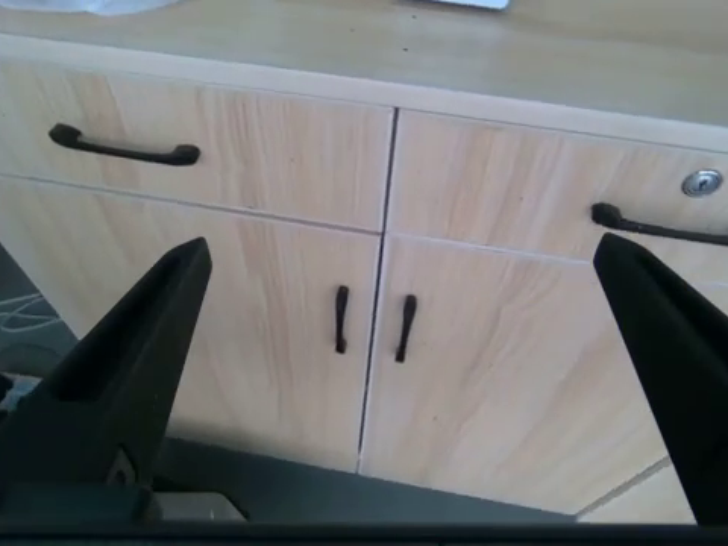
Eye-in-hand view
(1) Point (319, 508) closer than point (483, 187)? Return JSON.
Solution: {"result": false}
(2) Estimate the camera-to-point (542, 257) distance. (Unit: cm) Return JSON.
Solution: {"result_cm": 44.4}
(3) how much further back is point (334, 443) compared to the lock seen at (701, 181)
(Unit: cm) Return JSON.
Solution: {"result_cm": 59.2}
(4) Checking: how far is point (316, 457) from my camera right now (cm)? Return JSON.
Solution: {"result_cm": 104.2}
